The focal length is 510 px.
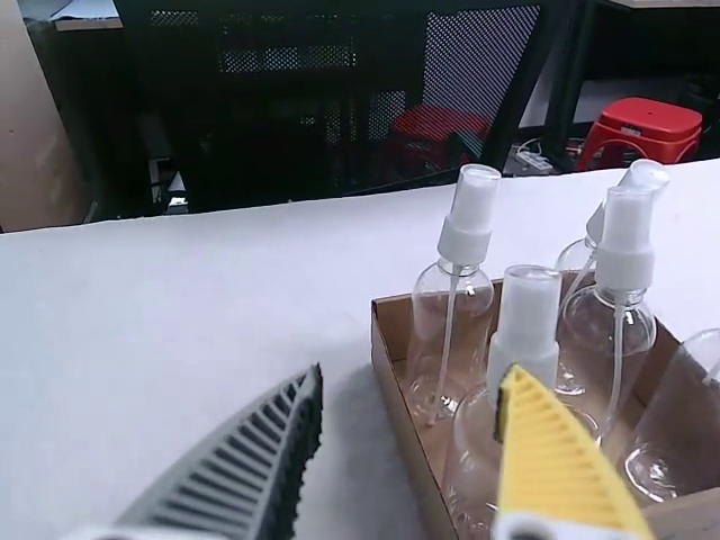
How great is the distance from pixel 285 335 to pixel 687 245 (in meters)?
0.355

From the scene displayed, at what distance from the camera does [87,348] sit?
13.97 inches

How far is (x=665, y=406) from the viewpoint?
10.15 inches

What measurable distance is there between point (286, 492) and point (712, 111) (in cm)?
217.1

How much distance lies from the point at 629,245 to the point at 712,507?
0.402 ft

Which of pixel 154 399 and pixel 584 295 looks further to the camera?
pixel 154 399

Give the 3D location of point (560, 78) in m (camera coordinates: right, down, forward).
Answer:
(0.848, -0.823, 2.168)

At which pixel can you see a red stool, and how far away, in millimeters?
(647,125), 1624 millimeters

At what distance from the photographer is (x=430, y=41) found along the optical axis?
569mm

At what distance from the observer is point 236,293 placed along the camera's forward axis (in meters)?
0.405

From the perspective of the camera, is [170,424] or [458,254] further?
[170,424]

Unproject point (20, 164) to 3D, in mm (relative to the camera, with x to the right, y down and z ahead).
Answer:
(-882, -277, 1317)

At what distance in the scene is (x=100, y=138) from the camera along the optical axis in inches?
69.52

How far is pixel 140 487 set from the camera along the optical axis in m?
0.268

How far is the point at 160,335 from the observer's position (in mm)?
365

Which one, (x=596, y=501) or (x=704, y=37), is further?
(x=704, y=37)

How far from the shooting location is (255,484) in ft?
0.286

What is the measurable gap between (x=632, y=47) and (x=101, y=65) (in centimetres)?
200.2
